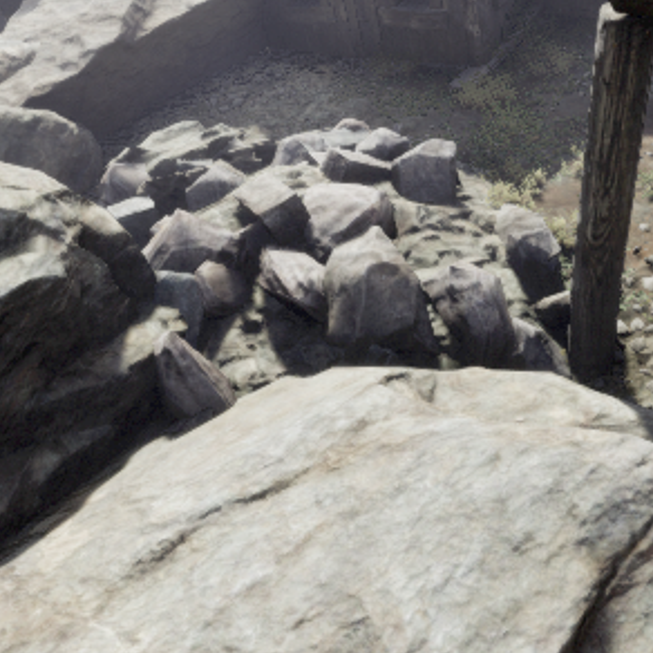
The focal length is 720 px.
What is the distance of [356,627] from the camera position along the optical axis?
4.04 m

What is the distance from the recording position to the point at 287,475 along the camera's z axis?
5.12 m

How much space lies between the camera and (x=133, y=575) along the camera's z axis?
16.0ft

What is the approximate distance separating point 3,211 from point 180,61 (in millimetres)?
8061

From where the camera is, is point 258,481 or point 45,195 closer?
point 258,481

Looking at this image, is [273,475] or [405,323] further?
[405,323]

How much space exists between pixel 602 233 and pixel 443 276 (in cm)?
185

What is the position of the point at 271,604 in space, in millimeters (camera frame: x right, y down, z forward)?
(-285, 1596, 4320)

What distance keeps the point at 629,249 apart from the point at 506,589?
519 cm

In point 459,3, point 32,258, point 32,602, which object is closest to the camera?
point 32,602

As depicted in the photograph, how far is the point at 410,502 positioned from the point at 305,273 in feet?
10.1

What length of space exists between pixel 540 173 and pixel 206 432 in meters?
5.58

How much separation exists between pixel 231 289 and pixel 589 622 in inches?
192

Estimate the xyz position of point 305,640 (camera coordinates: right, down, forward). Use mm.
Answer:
(-87, 1707, 4076)

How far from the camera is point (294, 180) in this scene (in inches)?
342

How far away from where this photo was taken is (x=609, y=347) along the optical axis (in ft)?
21.7

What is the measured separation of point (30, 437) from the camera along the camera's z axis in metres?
6.36

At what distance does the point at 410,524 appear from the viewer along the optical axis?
14.4 feet

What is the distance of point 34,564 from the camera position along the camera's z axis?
5212 millimetres

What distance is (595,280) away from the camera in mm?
6042

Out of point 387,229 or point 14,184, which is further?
point 387,229

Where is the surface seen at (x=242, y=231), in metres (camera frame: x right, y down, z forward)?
(-0.86, -1.05, 7.87)

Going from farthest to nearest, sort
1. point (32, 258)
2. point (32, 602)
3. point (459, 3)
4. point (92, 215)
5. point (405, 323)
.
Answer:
point (459, 3) > point (92, 215) > point (405, 323) > point (32, 258) > point (32, 602)
